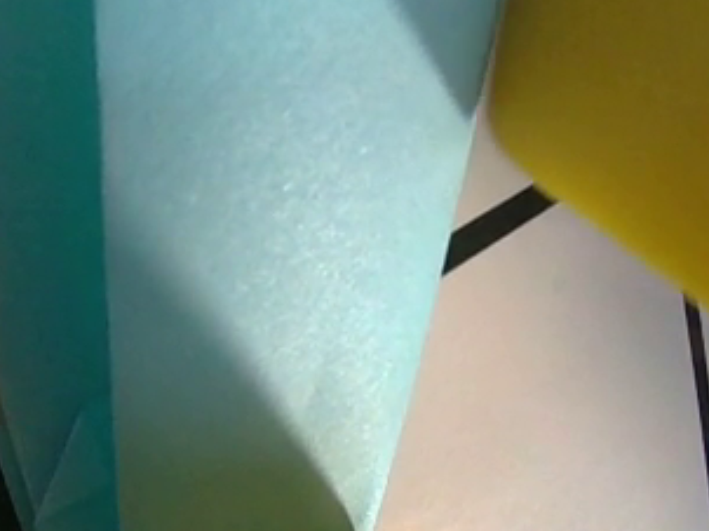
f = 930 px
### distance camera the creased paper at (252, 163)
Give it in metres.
0.058 metres

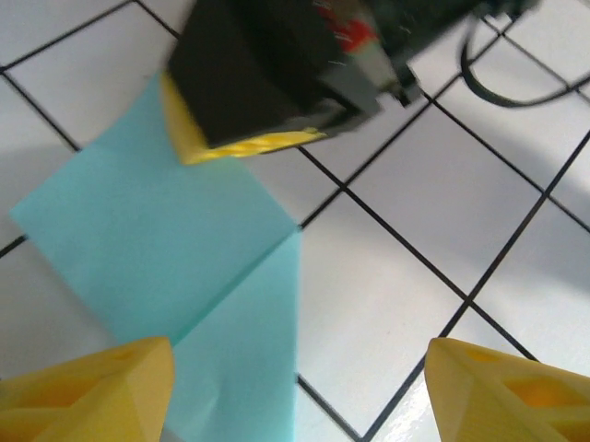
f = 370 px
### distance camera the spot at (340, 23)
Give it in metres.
0.086 metres

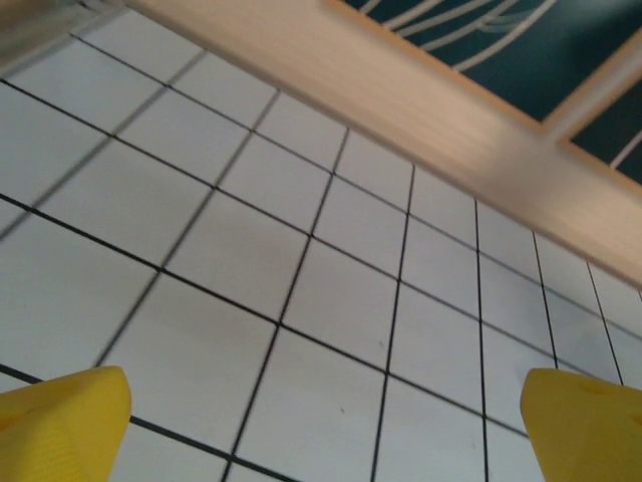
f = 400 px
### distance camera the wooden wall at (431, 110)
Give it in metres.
0.508 metres

